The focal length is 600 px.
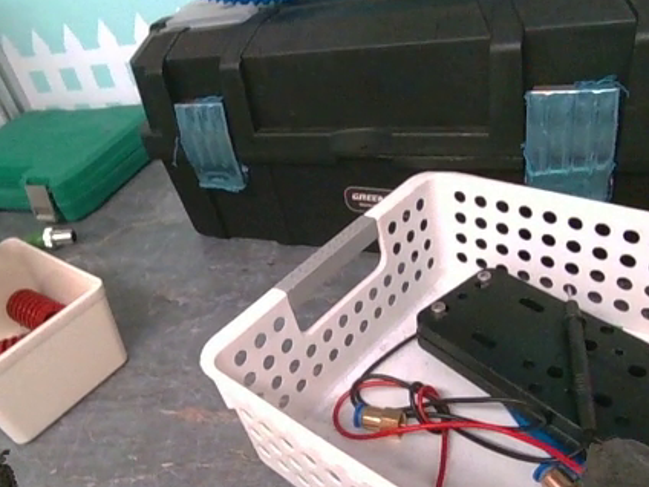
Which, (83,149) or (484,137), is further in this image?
(83,149)

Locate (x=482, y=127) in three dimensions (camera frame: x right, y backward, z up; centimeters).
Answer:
(9.4, -36.6, 6.8)

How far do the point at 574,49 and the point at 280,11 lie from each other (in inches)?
7.69

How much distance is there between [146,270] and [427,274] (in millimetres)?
252

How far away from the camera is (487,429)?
1.044 ft

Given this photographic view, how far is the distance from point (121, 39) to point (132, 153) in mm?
143

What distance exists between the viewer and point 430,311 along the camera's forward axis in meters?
0.366

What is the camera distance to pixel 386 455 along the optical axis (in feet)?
1.046

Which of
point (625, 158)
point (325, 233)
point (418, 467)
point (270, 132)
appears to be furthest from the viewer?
point (325, 233)

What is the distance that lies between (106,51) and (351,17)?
17.84 inches

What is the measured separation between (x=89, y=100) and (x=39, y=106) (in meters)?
0.103

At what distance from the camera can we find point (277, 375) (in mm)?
328

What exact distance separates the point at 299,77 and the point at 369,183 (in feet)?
0.284

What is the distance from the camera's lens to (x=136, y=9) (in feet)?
2.206

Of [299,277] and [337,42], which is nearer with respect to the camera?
[299,277]

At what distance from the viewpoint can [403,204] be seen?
380mm

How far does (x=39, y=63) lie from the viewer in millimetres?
778

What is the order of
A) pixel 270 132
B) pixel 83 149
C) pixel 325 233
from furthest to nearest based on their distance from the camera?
pixel 83 149
pixel 325 233
pixel 270 132

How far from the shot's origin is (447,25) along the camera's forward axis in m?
0.352

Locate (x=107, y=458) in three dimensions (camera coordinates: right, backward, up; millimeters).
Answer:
(-135, -353, -134)

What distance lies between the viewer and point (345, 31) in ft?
1.247

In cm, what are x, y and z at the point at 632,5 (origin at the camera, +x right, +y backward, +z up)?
(15.3, -31.4, 11.8)

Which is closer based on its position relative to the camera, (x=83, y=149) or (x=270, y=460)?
(x=270, y=460)
